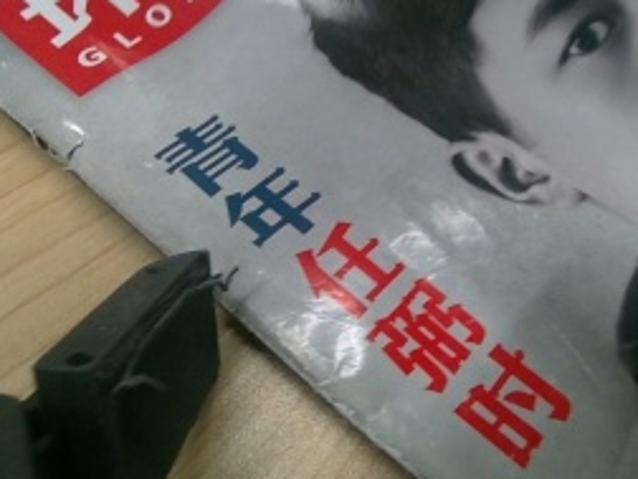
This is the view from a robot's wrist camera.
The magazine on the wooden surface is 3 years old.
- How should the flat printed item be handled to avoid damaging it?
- It should be gripped gently by its edge or spine so that the pages do not crease or tear.
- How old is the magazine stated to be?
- The magazine is stated to be 3 years old.
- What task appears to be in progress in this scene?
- Possibly picking up or moving a magazine
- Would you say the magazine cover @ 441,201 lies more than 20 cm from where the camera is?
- No
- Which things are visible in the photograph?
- A magazine, a wooden surface and a dark gripper finger
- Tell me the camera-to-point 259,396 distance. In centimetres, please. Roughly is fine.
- 10 cm
